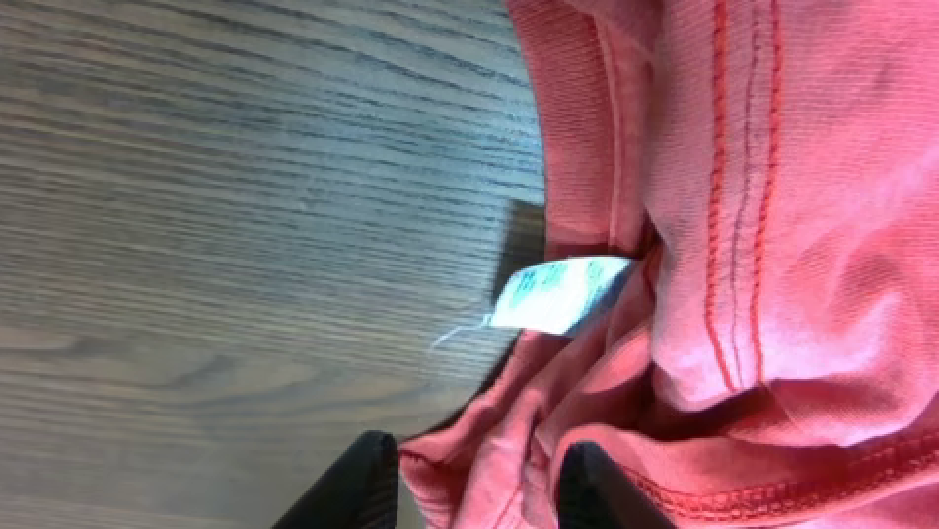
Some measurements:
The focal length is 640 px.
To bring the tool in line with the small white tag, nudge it right.
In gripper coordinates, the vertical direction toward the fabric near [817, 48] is up.
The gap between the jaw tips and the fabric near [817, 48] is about 78 mm.
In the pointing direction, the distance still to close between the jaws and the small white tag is 64 mm.
